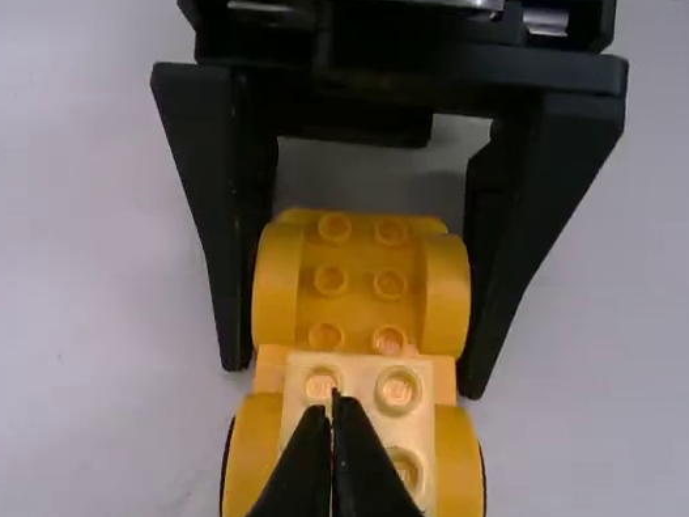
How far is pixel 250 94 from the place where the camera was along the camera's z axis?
4.70 inches

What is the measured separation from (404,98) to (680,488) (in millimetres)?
130

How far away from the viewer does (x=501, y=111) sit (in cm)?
12.2

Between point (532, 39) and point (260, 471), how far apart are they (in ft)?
0.362

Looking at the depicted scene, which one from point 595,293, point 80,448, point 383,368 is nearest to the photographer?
point 383,368

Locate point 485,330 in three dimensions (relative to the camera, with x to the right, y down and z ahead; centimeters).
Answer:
(3.6, 1.8, 13.0)

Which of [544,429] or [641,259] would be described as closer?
[544,429]

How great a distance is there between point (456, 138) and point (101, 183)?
0.427 ft

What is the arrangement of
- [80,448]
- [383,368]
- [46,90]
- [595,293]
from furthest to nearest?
[46,90]
[595,293]
[80,448]
[383,368]

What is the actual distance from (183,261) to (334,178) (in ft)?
0.194

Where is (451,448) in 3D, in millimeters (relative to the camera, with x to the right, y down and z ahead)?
(23, 40, 110)

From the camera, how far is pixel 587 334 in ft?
0.529

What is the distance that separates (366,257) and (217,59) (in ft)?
0.193

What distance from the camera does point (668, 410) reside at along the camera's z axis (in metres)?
0.152

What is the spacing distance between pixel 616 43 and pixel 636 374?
5.79 inches

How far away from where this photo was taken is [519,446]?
145 mm

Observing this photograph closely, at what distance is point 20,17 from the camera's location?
8.21 inches

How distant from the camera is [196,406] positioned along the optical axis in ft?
0.475

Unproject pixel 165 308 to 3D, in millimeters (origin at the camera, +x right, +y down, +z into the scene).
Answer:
(-55, 15, 157)

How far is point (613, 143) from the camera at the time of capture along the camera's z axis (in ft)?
0.342

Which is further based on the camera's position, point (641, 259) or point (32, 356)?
point (641, 259)

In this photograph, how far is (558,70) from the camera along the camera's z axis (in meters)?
0.103

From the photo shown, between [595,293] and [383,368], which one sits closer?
[383,368]
